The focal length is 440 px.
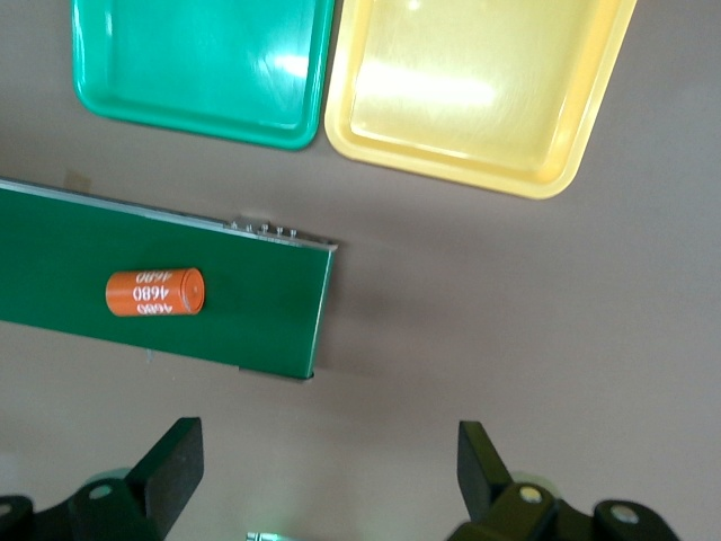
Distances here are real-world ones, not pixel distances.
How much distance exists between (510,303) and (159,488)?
465 millimetres

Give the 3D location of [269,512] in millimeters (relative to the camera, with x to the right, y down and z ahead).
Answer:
(-136, 349, 631)

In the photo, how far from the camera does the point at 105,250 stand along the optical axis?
0.445 meters

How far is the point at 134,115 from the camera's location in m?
0.451

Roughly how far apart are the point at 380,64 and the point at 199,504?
63.6cm

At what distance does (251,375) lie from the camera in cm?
56.3

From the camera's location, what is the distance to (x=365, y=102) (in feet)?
1.507

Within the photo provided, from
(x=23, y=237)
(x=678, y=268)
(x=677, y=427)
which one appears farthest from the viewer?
(x=677, y=427)

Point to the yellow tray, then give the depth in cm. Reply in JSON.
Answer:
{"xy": [483, 90], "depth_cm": 45.2}

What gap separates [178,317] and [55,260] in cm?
13.7

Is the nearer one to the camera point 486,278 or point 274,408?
point 486,278

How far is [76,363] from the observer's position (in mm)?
567

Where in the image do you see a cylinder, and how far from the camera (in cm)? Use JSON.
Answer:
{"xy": [154, 292], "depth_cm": 43.1}

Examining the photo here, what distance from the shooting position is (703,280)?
0.503 metres

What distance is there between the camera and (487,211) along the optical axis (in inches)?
19.24

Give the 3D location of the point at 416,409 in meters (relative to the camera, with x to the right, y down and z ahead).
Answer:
(0.069, 0.179, 0.569)

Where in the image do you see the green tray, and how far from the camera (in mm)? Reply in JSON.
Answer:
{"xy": [202, 68], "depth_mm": 455}

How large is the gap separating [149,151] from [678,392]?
0.703 meters

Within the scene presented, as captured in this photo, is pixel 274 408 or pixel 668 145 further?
pixel 274 408

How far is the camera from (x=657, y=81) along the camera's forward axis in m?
0.443
